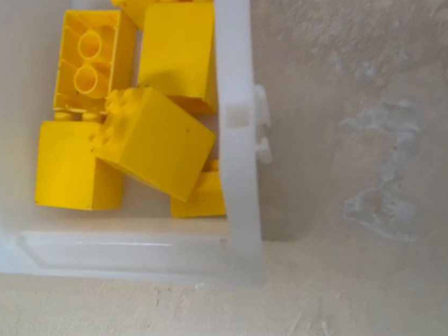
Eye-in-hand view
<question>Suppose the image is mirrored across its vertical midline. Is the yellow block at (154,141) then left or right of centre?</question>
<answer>right</answer>
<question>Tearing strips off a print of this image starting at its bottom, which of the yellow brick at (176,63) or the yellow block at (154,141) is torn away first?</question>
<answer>the yellow block</answer>
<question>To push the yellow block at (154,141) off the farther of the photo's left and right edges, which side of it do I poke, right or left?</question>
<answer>left</answer>
